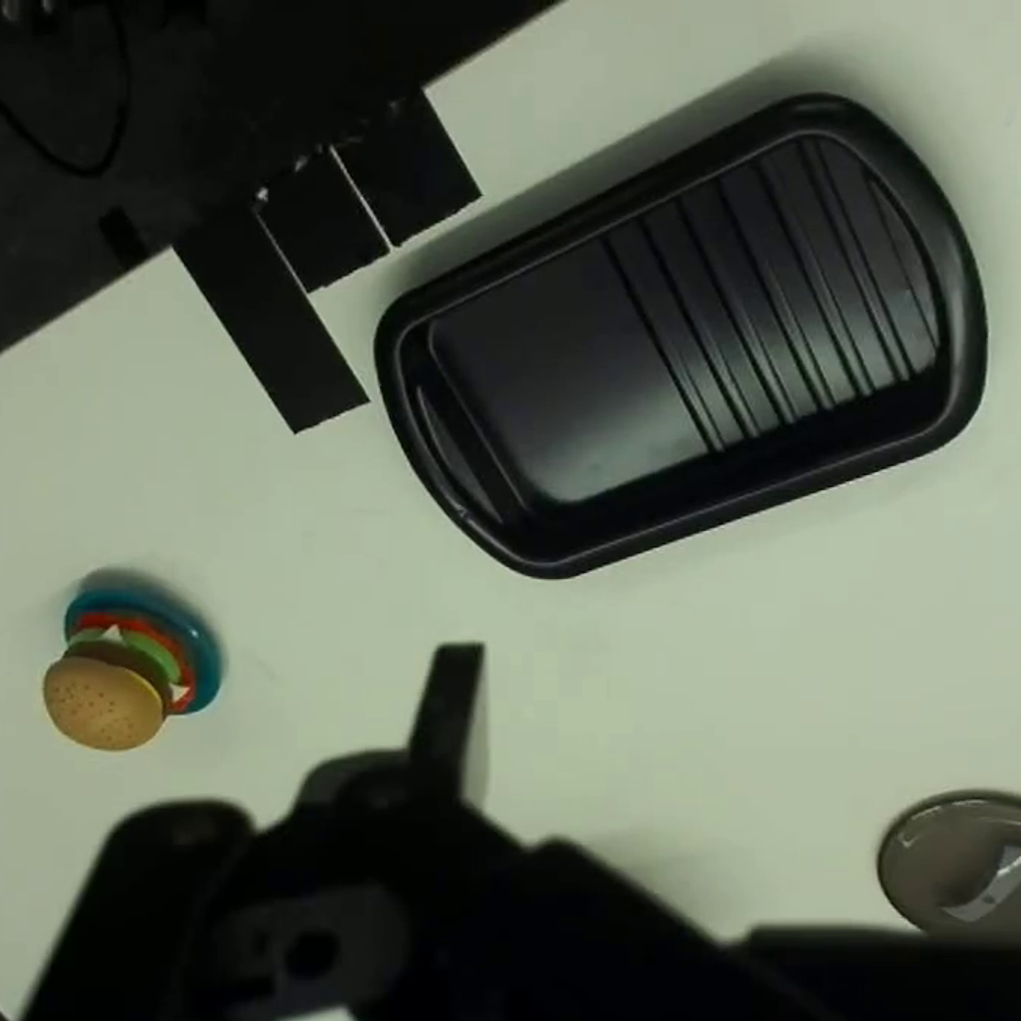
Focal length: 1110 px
the ribbed pan @ [679, 340] / the toy burger @ [106, 703] distance (cm) = 38.9
object length the ribbed pan @ [679, 340] (cm) = 25.9
width of the ribbed pan @ [679, 340] in scene (cm) = 15.3
depth reading for the toy burger @ [106, 703] (cm) = 63.2
